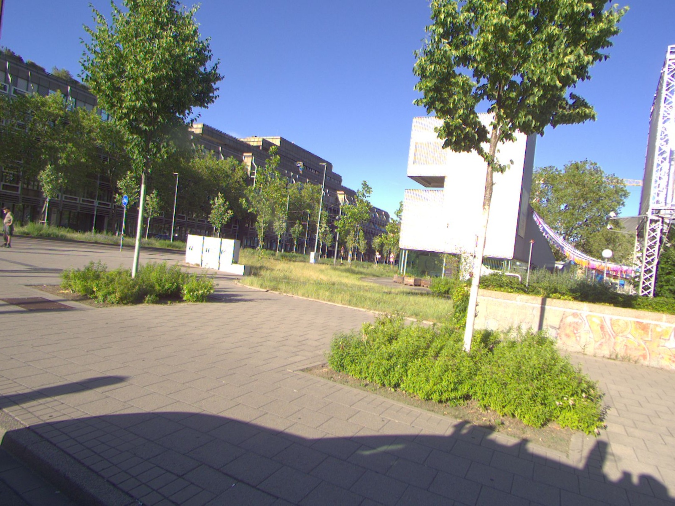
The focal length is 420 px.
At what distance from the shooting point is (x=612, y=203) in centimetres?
6394

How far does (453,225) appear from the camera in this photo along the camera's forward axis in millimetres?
33301

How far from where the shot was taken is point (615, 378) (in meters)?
5.97

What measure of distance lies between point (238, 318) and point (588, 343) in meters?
6.54

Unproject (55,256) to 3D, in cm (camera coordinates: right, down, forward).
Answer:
(-1102, 15, 1697)

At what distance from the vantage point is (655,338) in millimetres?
7053

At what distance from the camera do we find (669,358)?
692cm

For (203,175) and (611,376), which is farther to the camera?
(203,175)

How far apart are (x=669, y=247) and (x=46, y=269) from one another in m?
20.3

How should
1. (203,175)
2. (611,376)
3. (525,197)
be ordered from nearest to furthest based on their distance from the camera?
(611,376) < (525,197) < (203,175)

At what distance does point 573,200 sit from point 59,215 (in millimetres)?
82355

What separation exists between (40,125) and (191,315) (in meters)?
56.7

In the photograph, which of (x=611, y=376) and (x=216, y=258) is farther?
(x=216, y=258)

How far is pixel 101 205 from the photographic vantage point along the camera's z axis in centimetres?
6952

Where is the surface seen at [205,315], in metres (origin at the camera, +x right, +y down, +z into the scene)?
(-2.32, 1.07, 7.50)

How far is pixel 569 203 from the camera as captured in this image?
208 ft

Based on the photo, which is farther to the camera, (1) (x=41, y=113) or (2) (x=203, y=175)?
(2) (x=203, y=175)

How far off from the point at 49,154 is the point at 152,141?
50936 mm

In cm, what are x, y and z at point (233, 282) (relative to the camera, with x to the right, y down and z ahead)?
(-339, 95, 1380)

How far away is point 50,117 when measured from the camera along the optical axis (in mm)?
52646

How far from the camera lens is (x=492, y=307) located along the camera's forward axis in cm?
859

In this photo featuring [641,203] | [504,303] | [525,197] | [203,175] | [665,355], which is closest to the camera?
[665,355]

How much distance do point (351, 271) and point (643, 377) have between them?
95.8 ft
